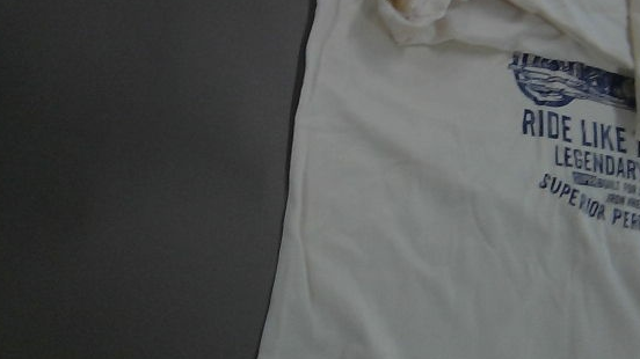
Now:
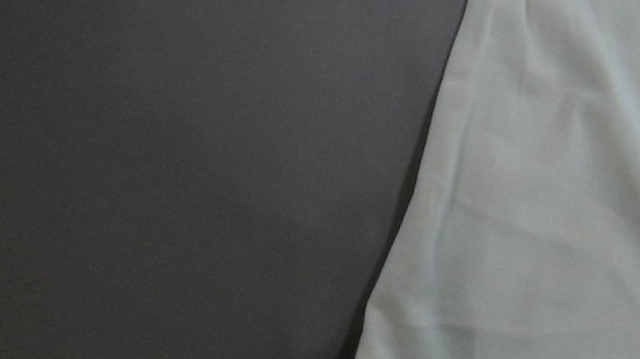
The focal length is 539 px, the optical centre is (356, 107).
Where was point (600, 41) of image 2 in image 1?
[362, 305]
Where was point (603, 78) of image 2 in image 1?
[366, 331]
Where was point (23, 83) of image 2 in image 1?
out of view
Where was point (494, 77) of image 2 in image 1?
[292, 347]
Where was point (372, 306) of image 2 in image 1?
out of view
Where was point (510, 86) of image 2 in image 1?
[303, 351]
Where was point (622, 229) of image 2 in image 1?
out of view
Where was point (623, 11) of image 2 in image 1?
[376, 280]
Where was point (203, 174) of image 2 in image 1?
out of view
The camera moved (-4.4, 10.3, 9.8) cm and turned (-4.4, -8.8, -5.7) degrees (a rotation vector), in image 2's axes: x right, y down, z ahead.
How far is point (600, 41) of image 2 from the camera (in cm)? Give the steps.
Match in image 1: (362, 305)
Lens distortion: small
With the camera's turn undone = (362, 305) rotated by (4.4, 8.8, 5.7) degrees = (427, 265)
Parallax in y = 265 - 41 = 224 px
Pixels from centre = 265 - 107 = 158 px
Depth = (focal length * move down - pixels from centre * move ahead) / parallax = (539 * 10.3 - 158 * 9.8) / 224 = (5551.7 - 1548.4) / 224 = 4003.3 / 224 = 17.9 cm
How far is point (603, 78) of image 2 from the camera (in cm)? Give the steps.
Match in image 1: (366, 331)
Lens distortion: small
With the camera's turn undone = (366, 331) rotated by (4.4, 8.8, 5.7) degrees = (428, 290)
Parallax in y = 290 - 78 = 212 px
Pixels from centre = 290 - 107 = 183 px
Depth = (focal length * move down - pixels from centre * move ahead) / parallax = (539 * 10.3 - 183 * 9.8) / 212 = (5551.7 - 1793.4) / 212 = 3758.3 / 212 = 17.7 cm
